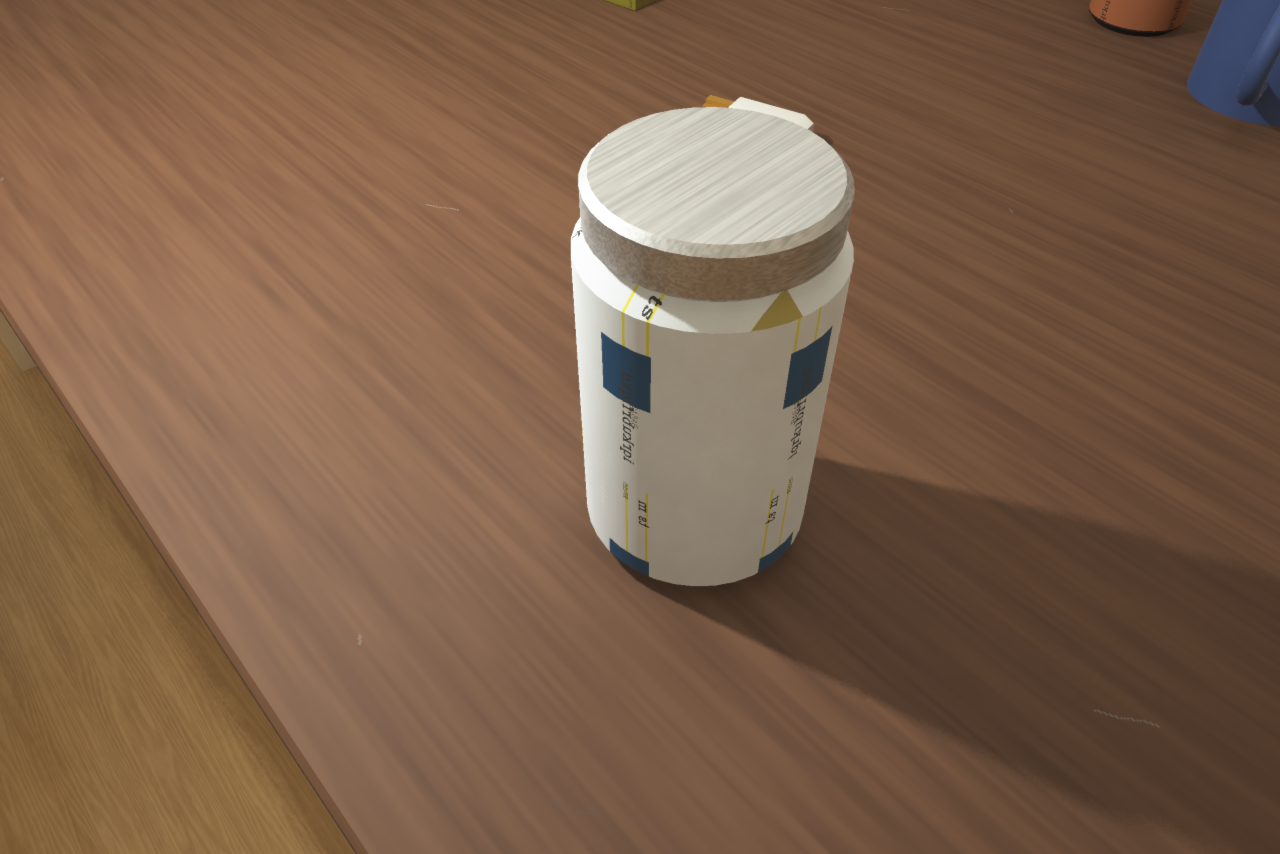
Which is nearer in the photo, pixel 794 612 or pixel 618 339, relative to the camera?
pixel 618 339

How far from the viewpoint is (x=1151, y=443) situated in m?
0.321

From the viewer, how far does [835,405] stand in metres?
0.334

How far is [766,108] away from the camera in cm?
45.8

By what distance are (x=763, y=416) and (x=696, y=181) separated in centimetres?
5.8

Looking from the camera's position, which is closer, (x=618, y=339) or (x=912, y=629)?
(x=618, y=339)

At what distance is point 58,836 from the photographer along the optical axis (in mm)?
1002

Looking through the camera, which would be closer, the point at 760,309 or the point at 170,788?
the point at 760,309

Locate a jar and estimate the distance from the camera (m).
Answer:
(706, 334), 0.204 m

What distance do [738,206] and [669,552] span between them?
0.104m

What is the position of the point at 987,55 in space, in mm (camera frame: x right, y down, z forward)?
(198, -212, 531)

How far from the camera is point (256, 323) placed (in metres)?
0.366

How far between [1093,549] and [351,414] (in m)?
0.250

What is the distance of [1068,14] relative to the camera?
1.871 ft

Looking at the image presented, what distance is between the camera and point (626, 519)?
0.263 metres

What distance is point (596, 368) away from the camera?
23.1 centimetres

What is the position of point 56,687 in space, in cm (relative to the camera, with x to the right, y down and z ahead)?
(-70.4, 31.4, 112.4)

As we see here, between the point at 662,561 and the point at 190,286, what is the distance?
24.3 centimetres
